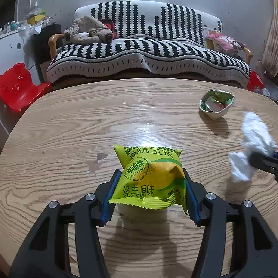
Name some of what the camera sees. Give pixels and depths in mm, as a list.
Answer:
- yellow-green snack packet (151, 182): 93 mm
- wooden bench (63, 128): 248 mm

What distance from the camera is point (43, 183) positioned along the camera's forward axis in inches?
6.61

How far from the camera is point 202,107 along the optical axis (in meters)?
0.279

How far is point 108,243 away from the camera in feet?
0.401

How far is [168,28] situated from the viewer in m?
0.913

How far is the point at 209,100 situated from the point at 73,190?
329 mm

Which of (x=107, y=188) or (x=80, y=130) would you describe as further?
(x=80, y=130)

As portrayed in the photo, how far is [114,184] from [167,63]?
82.7 cm

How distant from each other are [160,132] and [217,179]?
0.432ft

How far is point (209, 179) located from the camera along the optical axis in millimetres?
179

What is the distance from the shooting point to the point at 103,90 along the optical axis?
13.45 inches

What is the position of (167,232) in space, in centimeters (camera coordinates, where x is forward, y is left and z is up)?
(13.3, -3.4, -11.8)

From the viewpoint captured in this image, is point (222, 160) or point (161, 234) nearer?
point (161, 234)

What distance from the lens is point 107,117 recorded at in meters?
0.266

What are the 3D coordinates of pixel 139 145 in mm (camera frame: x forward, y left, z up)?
(222, -1, -10)

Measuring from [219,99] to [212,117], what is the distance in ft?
0.151

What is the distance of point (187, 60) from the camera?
70.4cm

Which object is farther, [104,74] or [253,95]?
[104,74]
